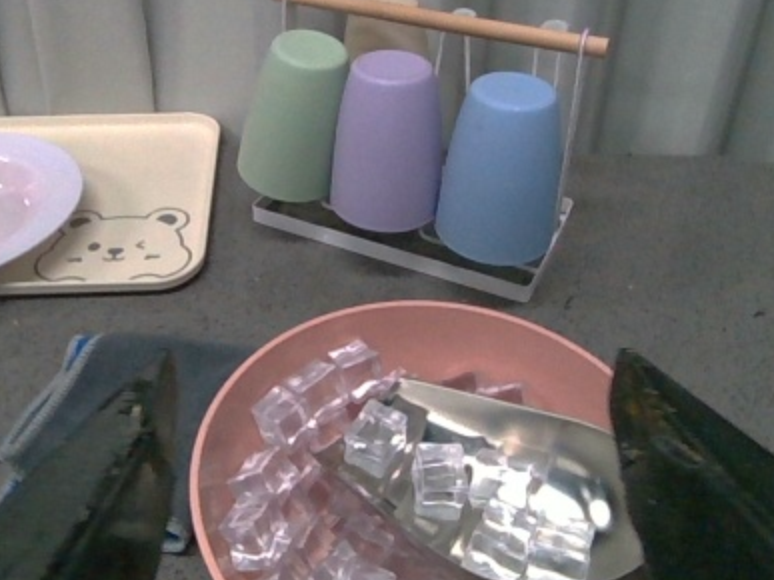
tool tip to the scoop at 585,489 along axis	136 mm
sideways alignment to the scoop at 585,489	right by 99 mm
